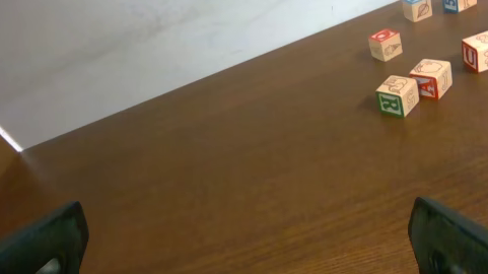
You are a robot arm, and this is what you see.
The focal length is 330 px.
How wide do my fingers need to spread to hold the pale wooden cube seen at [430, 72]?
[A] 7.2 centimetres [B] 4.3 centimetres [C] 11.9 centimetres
[B] 4.3 centimetres
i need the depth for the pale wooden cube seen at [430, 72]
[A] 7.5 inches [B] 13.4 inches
[B] 13.4 inches
